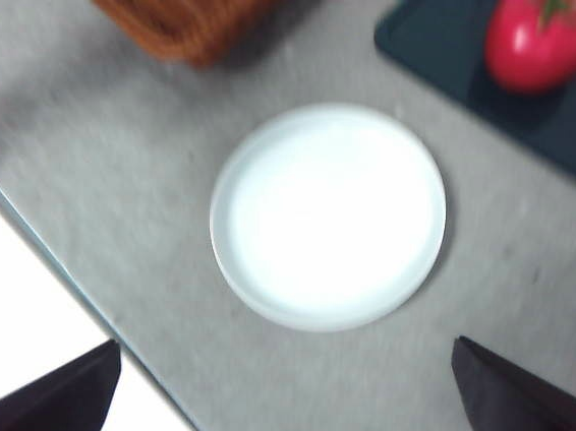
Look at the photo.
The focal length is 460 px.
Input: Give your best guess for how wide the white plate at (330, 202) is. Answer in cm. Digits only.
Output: 18.6
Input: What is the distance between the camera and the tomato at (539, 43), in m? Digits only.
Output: 0.316
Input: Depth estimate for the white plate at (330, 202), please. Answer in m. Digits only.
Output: 0.378
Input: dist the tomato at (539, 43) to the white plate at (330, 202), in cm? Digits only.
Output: 18.3
